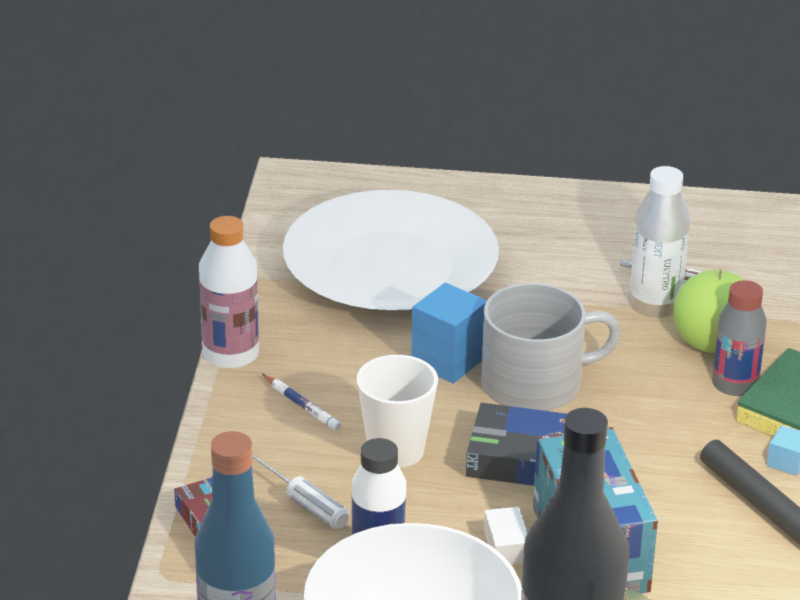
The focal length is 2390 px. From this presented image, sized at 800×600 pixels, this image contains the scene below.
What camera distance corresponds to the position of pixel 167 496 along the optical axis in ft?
6.74

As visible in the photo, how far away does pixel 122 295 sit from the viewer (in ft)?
11.05

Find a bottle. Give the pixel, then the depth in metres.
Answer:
(229, 296), 2.159 metres

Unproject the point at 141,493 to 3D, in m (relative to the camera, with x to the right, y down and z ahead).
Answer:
(-0.325, 0.244, 3.013)

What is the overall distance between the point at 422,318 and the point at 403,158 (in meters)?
1.52

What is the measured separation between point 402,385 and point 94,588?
891 millimetres

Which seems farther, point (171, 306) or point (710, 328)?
point (171, 306)

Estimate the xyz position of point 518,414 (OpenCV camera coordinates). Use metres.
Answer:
(0.104, 0.101, 2.107)

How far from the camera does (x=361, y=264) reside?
2339mm

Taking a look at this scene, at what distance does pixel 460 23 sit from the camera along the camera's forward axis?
13.246 feet

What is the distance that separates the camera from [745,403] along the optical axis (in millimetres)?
2131

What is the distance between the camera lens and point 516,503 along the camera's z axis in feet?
6.73

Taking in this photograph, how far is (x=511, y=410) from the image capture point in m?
2.11

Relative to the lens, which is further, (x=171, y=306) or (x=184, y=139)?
(x=184, y=139)

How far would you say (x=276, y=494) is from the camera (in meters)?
2.06

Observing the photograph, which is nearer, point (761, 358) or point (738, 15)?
point (761, 358)

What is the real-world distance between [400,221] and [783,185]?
137.0cm

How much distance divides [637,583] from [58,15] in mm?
2337
